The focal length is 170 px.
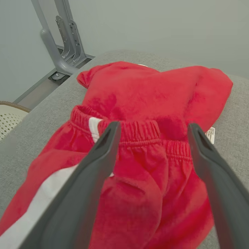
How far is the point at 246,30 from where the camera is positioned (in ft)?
1.395

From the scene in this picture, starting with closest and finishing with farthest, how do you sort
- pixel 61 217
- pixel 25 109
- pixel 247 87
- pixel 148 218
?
pixel 61 217 → pixel 148 218 → pixel 247 87 → pixel 25 109

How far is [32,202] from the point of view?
13.1 cm

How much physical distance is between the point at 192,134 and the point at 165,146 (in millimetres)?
64

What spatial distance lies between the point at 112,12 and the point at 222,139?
0.588 meters

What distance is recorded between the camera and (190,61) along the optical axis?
580 millimetres

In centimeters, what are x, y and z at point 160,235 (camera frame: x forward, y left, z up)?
(12.5, -2.7, -8.4)

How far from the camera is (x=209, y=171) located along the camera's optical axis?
6.8 centimetres

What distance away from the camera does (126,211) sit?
10.1 centimetres

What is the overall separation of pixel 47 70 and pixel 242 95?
2.372 feet

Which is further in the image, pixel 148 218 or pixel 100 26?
pixel 100 26

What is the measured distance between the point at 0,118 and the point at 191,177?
2.180ft

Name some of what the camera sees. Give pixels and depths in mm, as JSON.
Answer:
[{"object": "elastic waistband", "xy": [139, 131], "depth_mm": 108}, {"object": "pale wall", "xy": [204, 34], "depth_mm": 492}, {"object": "red shorts", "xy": [149, 93], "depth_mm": 172}]

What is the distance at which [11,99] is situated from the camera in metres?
0.651

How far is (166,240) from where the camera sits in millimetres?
123

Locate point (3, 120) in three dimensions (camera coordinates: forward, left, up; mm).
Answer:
(617, 403, 14)

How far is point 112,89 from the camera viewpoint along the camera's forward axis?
0.180m

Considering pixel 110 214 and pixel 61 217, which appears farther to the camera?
pixel 110 214
